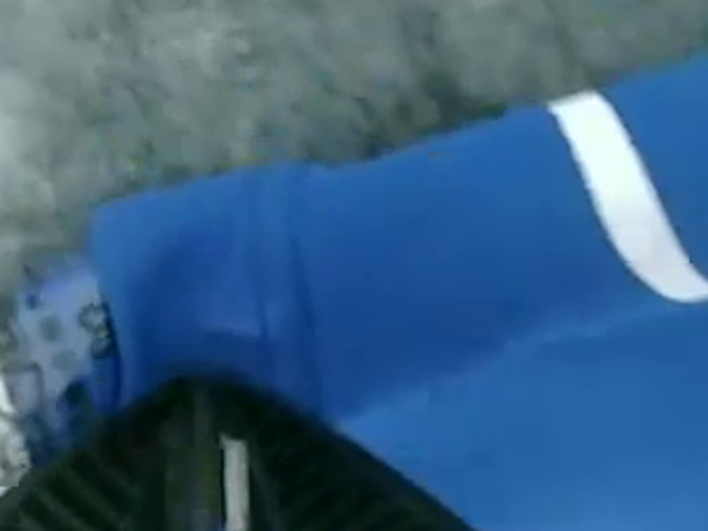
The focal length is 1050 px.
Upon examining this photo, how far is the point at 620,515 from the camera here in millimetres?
121

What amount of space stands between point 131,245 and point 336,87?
0.028 metres

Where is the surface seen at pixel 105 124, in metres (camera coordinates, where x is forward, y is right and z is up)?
(0.111, -0.027, 0.015)

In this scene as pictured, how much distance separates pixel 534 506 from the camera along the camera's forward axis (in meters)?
0.120

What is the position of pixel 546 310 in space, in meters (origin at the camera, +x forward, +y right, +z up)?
(0.111, 0.020, -0.005)

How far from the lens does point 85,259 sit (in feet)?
0.370

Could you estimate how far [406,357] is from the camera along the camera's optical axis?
11.3 centimetres

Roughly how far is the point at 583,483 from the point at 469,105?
4.3 cm

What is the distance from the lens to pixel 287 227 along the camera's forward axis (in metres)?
0.108

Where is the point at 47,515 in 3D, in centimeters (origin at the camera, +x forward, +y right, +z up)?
(10.0, -3.0, -2.4)

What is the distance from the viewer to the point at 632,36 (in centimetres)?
11.2

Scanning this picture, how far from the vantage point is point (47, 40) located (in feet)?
0.348

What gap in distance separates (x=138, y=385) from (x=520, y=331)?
0.135ft

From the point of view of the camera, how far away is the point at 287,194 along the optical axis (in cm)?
10.9

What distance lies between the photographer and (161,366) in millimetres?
113

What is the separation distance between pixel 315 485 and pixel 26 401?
0.032 m

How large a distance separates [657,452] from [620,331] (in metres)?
0.015

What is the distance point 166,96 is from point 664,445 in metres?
0.066
